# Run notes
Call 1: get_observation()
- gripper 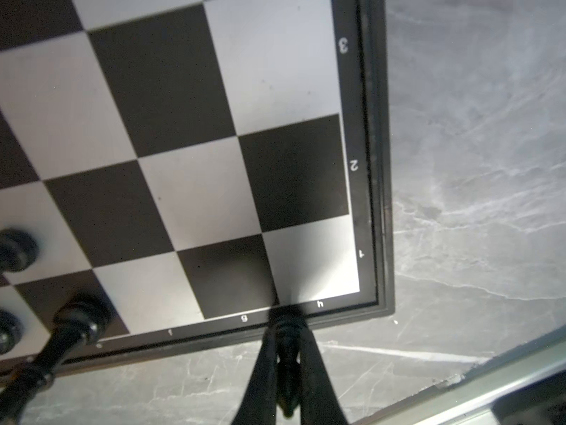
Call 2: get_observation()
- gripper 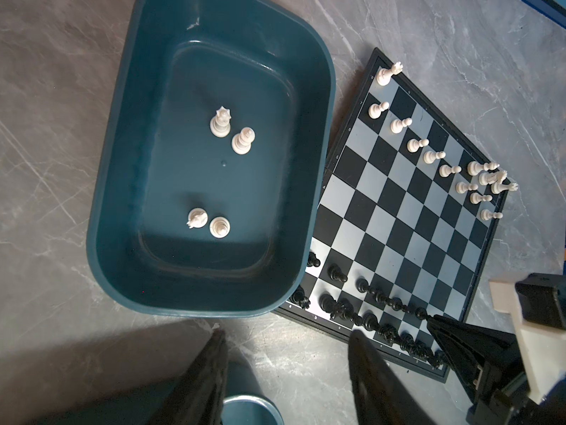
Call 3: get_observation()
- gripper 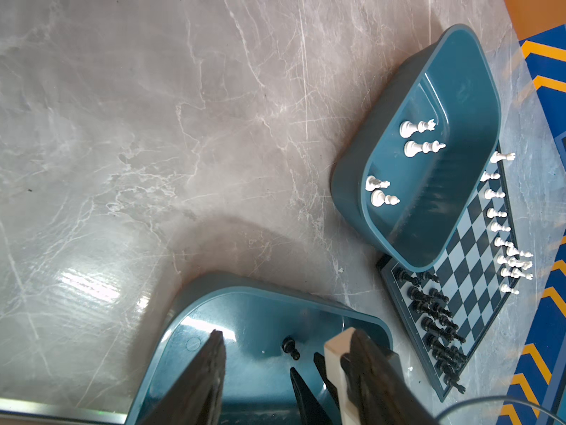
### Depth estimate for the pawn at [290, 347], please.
27.2cm

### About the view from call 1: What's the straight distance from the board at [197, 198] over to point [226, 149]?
2.1cm

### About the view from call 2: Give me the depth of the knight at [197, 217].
23.3cm

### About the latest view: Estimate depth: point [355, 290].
32.0cm

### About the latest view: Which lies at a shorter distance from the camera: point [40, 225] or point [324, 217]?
point [40, 225]

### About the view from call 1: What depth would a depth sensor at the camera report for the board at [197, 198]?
9.0cm

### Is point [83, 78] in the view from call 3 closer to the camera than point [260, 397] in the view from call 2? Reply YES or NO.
YES

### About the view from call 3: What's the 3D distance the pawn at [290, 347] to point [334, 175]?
18.9cm

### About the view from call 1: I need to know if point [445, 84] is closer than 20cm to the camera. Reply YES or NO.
YES

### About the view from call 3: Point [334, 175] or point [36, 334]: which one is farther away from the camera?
point [334, 175]

